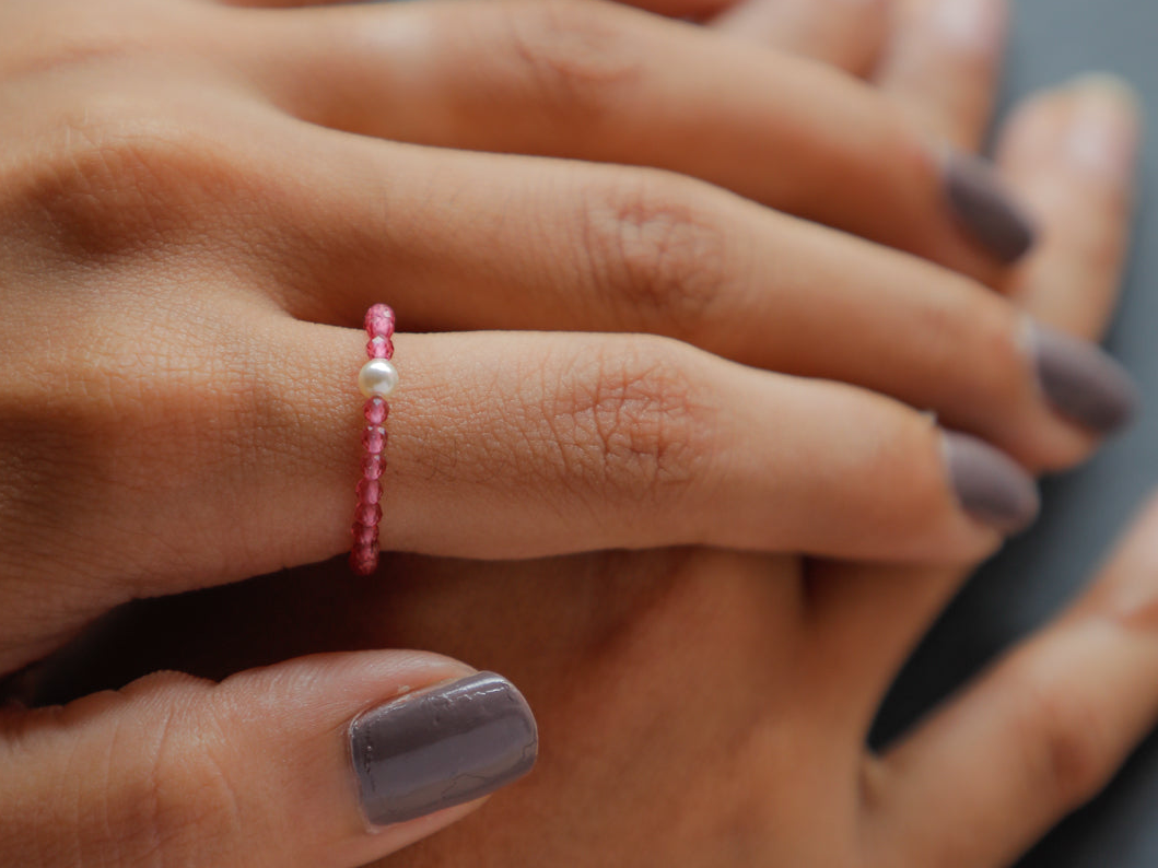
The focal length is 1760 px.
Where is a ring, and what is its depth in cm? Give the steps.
Location: (372, 440)
Endpoints: (364, 573), (383, 303)
Size in the image = √((383 − 364)² + (573 − 303)²) = 271 px
Real size ≈ 2.0 cm
Distance = focal length × real size ÷ size in the image = 1760 × 2.0 ÷ 271 = 13.0 cm
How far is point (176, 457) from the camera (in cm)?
12.8
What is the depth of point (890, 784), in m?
0.153
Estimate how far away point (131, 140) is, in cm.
13.8
